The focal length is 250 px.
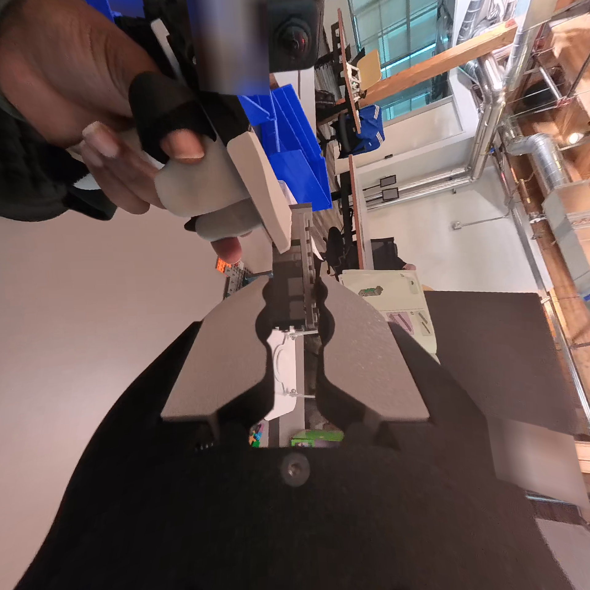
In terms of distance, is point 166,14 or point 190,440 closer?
point 190,440

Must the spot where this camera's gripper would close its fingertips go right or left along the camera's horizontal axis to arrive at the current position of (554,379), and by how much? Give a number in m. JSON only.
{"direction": "right", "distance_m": 0.516}

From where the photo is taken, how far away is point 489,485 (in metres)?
0.050

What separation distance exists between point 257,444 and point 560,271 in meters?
5.284

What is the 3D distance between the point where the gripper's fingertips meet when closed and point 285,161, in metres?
0.582

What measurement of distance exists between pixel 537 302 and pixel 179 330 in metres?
0.733

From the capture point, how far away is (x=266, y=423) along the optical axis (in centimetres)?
50.3

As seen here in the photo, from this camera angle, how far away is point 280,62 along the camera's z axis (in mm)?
175

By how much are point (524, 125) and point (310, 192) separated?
5.434 metres

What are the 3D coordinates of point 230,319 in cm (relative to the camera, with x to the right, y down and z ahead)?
(-2.5, 0.9, 9.5)

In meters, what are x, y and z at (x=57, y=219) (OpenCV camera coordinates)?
(-0.226, -0.072, 0.235)

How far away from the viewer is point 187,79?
12.0 centimetres

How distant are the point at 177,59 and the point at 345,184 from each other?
7.867 ft

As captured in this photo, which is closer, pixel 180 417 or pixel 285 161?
pixel 180 417

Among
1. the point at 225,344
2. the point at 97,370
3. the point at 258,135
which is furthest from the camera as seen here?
the point at 258,135

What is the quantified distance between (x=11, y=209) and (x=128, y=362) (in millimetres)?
168

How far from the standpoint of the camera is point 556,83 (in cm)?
314.4

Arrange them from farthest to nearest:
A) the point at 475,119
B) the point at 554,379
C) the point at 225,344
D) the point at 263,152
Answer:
the point at 475,119
the point at 554,379
the point at 263,152
the point at 225,344

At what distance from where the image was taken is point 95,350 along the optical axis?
0.816ft

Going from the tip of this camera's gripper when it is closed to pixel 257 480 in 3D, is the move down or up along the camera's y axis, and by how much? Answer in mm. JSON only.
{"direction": "down", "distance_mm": 44}

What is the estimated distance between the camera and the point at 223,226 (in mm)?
160

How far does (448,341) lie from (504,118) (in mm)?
5060

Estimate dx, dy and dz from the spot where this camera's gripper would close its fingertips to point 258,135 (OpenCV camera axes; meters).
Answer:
(-0.097, -0.414, 0.510)

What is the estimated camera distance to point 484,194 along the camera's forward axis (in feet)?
15.002

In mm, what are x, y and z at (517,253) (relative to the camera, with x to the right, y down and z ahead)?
(3659, -690, 4074)

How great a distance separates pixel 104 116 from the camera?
0.142m

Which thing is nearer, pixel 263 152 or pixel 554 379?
pixel 263 152
